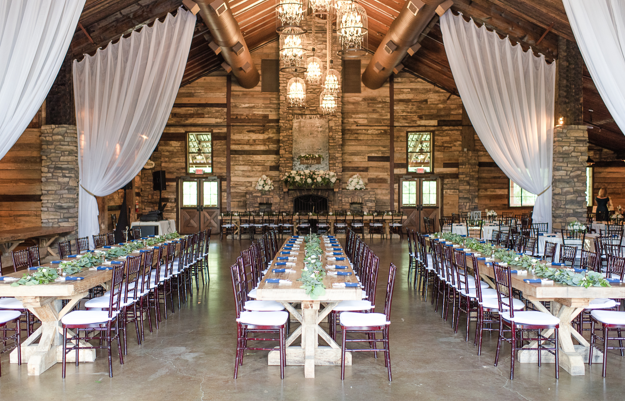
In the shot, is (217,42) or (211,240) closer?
(217,42)

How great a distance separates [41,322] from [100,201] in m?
6.72

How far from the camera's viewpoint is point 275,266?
5.61m

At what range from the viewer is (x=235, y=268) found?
4.48 meters

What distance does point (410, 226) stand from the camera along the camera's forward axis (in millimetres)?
18214

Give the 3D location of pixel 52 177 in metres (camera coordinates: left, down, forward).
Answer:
(5.06, -0.44, 9.72)

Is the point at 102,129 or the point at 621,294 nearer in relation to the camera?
the point at 621,294

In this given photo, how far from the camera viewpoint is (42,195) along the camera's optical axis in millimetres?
9701

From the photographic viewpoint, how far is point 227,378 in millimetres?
4152

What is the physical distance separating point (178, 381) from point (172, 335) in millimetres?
1445

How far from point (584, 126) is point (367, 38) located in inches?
326

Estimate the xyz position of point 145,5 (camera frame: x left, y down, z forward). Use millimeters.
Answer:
(3367, -3928, 10100)

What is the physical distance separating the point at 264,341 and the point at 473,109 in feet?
19.7

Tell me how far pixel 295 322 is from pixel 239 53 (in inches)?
386

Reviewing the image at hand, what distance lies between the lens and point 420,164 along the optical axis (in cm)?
1831

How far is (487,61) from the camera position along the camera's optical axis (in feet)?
29.8

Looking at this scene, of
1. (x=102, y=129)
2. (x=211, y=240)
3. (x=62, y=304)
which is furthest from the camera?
(x=211, y=240)

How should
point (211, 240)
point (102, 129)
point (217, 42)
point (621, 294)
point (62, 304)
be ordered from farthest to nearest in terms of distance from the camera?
point (211, 240) > point (217, 42) > point (102, 129) > point (62, 304) > point (621, 294)

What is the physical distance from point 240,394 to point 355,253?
13.6ft

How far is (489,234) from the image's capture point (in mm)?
11737

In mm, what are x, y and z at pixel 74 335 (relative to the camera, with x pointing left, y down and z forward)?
(2243, 1269, 4716)

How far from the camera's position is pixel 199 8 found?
9.66 m

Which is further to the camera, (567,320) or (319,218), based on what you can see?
(319,218)
